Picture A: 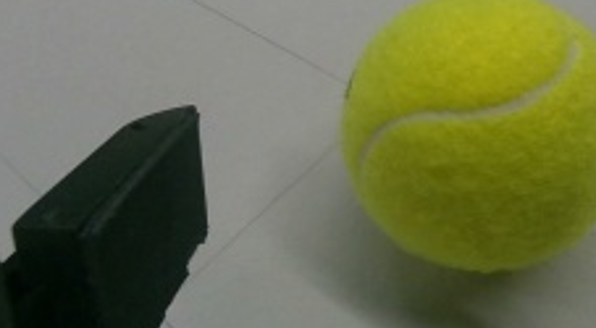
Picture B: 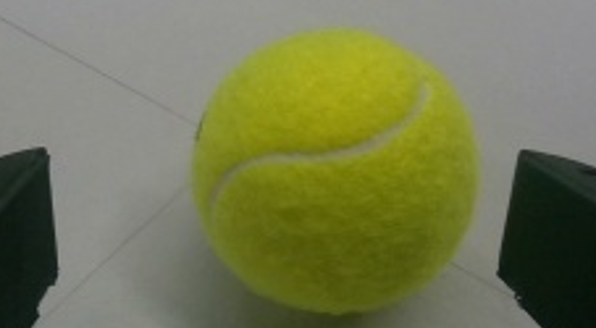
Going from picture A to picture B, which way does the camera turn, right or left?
Right.

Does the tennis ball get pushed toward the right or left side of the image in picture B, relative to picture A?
Left.

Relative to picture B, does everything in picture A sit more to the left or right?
Right.

